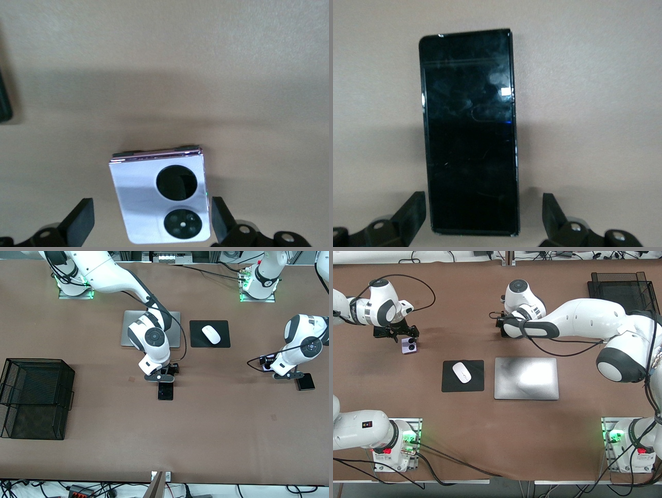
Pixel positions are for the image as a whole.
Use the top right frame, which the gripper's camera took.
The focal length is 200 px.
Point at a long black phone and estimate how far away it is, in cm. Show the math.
Location: (469, 133)
Edges: (465, 32), (475, 235)
Size in pixels = √((475 - 465)² + (235 - 32)²) = 203 px
True size ≈ 13.7 cm
Distance = focal length · true size / size in pixels = 200 · 13.7 / 203 = 13.5 cm
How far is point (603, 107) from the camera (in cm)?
15.5
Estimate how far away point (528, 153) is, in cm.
16.3
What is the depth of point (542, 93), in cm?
15.8
